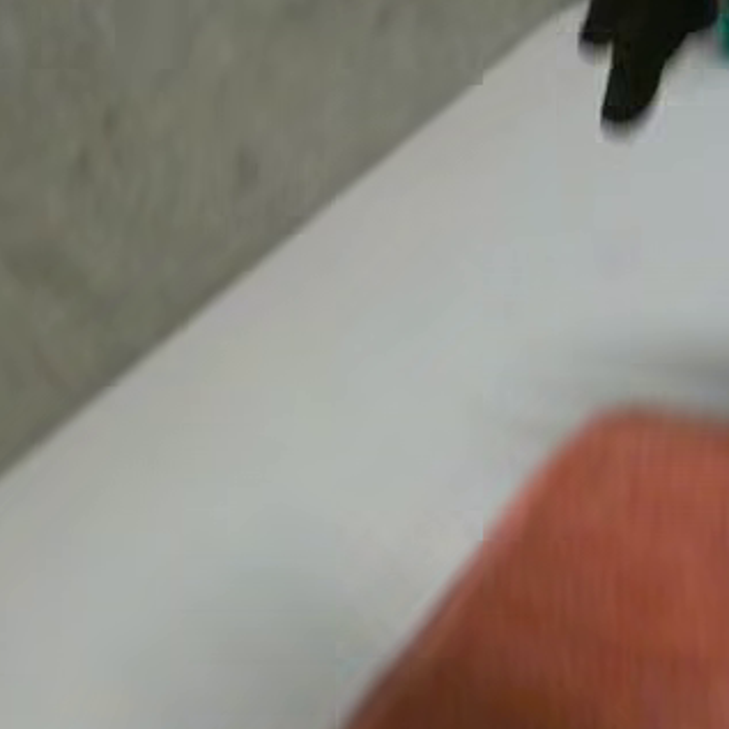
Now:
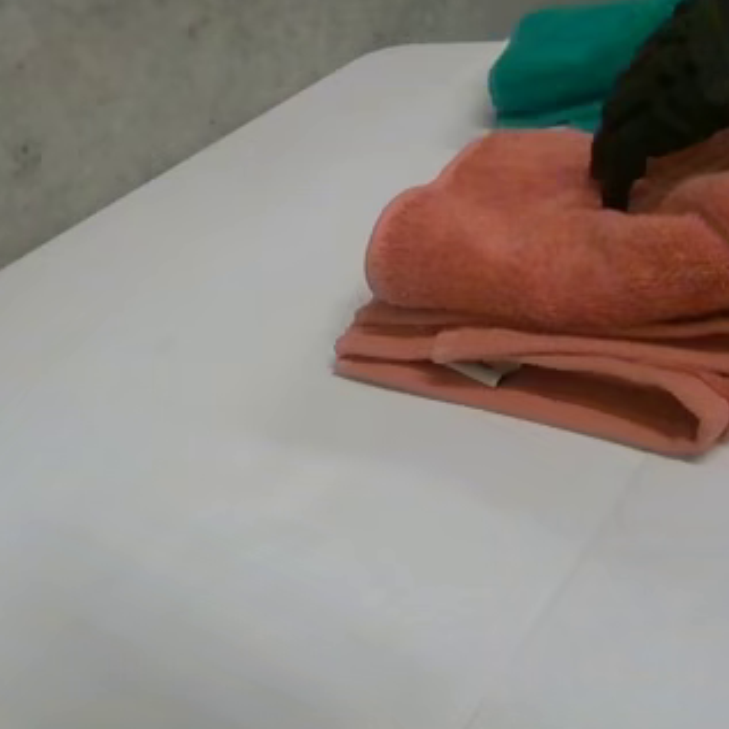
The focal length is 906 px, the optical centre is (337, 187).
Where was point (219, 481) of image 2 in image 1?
[508, 457]
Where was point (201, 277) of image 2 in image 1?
[439, 256]
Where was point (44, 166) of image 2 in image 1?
[263, 173]
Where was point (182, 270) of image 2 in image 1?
[419, 252]
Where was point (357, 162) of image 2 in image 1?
[578, 117]
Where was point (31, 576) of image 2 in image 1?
[333, 569]
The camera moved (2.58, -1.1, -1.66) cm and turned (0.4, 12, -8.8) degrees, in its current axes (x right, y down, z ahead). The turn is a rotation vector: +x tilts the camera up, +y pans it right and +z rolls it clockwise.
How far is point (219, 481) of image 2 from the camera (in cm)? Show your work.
Same point in image 1: (508, 457)
Lens distortion: small
Corrected for the turn = (508, 457) rotated by (-0.4, -12, 8.8) degrees = (274, 469)
Parallax in x = 274 - 219 = 55 px
Pixels from centre = 274 - 337 = -63 px
Depth = (focal length · move right - pixels from centre · move ahead) / parallax = (906 · 2.58 - (-63) · (-1.66)) / 55 = (2337.48 - 104.58) / 55 = 2232.9 / 55 = 40.6 cm
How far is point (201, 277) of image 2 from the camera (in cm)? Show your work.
Same point in image 1: (439, 256)
Lens distortion: small
Corrected for the turn = (439, 256) rotated by (-0.4, -12, 8.8) degrees = (237, 263)
Parallax in x = 237 - 201 = 36 px
Pixels from centre = 237 - 337 = -100 px
Depth = (focal length · move right - pixels from centre · move ahead) / parallax = (906 · 2.58 - (-100) · (-1.66)) / 36 = (2337.48 - 166) / 36 = 2171.48 / 36 = 60.3 cm
